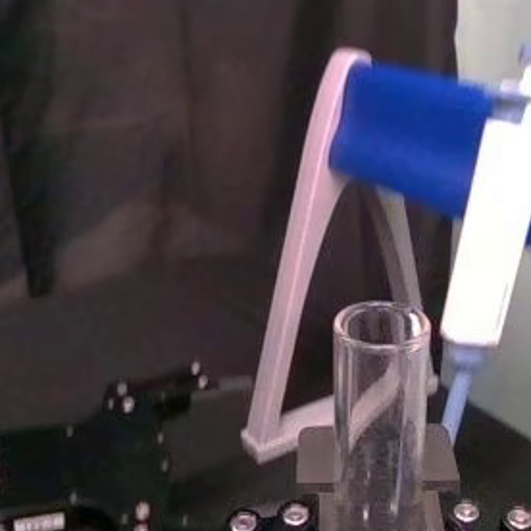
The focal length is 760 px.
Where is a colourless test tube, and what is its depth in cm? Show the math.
Location: (379, 335)
Edge pixels: (337, 454), (422, 454)
Span in the image = 422 − 337 = 85 px
True span ≈ 1.6 cm
Depth = focal length × true span / span in the image = 760 × 1.6 / 85 = 14.3 cm
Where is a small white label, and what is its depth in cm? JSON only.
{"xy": [41, 524], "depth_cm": 33.4}
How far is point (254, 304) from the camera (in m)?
0.762
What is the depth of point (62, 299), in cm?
76.4
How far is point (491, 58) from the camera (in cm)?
88.0
